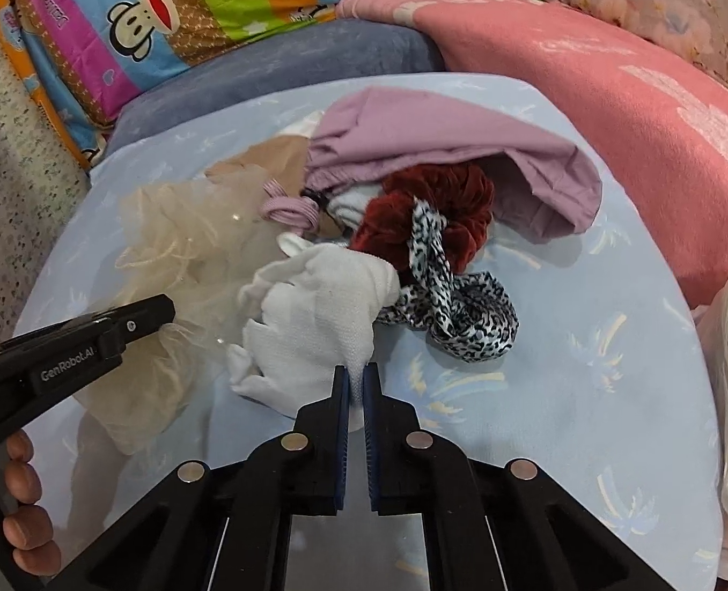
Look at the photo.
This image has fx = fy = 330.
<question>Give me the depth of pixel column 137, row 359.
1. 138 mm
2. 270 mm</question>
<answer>1. 138 mm</answer>
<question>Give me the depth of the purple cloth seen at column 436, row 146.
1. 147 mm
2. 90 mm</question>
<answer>1. 147 mm</answer>
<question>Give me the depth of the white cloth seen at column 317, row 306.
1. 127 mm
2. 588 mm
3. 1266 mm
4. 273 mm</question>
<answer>1. 127 mm</answer>
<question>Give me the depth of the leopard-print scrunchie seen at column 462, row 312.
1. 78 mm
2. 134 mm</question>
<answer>2. 134 mm</answer>
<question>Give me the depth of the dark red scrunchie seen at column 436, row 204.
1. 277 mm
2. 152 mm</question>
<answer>2. 152 mm</answer>
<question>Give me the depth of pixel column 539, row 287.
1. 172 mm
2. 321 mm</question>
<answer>1. 172 mm</answer>
